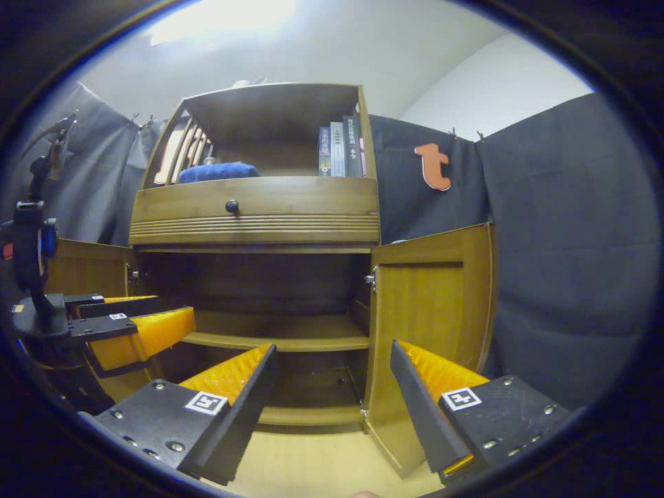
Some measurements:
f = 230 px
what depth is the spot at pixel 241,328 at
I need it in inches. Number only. 17.5
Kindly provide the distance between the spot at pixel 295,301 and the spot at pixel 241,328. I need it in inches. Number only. 9.7
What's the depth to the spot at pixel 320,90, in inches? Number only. 19.9
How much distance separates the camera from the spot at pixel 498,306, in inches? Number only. 29.7
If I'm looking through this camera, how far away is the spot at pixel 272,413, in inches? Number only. 15.3
